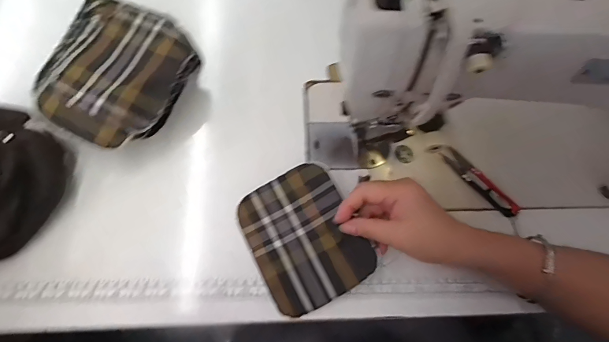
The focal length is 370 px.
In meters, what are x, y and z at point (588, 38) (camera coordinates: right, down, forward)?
(0.191, -0.089, 0.251)

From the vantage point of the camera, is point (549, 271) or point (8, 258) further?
point (8, 258)

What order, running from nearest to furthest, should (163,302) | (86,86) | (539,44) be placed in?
(539,44), (163,302), (86,86)

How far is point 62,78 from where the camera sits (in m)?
0.41

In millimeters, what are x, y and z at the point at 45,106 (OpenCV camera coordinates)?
(-281, -70, 406)

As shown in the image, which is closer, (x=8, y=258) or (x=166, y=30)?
(x=8, y=258)

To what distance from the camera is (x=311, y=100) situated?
47.6 cm

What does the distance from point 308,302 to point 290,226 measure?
0.08m

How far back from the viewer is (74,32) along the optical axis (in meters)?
0.44

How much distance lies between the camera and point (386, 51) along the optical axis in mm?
259

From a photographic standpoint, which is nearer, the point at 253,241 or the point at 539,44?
the point at 539,44

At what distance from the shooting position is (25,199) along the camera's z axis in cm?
38.3

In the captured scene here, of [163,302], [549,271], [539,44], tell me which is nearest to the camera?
[539,44]

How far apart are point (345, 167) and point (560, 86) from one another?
0.729 ft

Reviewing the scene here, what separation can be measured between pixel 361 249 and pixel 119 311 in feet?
0.80

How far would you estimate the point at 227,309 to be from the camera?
1.214 ft

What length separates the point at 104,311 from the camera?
1.185ft

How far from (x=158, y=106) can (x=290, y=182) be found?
0.589 ft

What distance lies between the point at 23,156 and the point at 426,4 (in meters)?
0.41

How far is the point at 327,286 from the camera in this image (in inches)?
14.89

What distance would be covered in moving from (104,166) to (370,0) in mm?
346

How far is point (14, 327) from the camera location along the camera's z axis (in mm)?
354

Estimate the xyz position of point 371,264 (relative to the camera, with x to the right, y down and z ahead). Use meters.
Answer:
(0.067, 0.094, 0.372)
